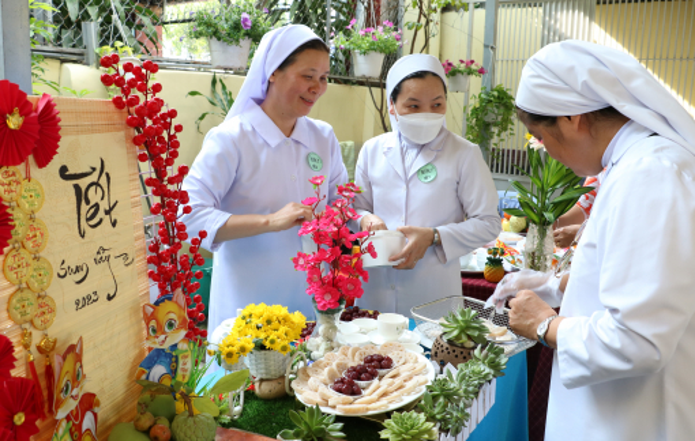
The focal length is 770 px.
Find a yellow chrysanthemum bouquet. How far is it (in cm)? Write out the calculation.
Location: (262, 331)
Opposite edges: (220, 346), (304, 317)
Apparent span = sqrt((304 - 220)^2 + (346 - 317)^2) = 89 px
True span ≈ 20.4 cm
Depth = focal length * true span / apparent span = 770 * 20.4 / 89 = 176.5 cm
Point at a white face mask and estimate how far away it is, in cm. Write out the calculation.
Location: (420, 125)
Opposite edges: (398, 125), (443, 124)
Apparent span = sqrt((443 - 398)^2 + (125 - 124)^2) = 45 px
True span ≈ 14.4 cm
Depth = focal length * true span / apparent span = 770 * 14.4 / 45 = 246.4 cm
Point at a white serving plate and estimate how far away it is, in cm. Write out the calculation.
Location: (393, 404)
Opposite edges: (301, 403), (434, 379)
Apparent span = sqrt((434 - 301)^2 + (403 - 379)^2) = 135 px
True span ≈ 30.1 cm
Depth = focal length * true span / apparent span = 770 * 30.1 / 135 = 171.7 cm
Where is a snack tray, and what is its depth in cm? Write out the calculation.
Location: (459, 301)
Opposite edges: (410, 309), (534, 342)
Apparent span = sqrt((534 - 410)^2 + (342 - 309)^2) = 128 px
True span ≈ 35.7 cm
Depth = focal length * true span / apparent span = 770 * 35.7 / 128 = 214.8 cm
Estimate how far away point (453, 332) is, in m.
1.924
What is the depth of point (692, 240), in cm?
149.3
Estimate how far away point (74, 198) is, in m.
1.396
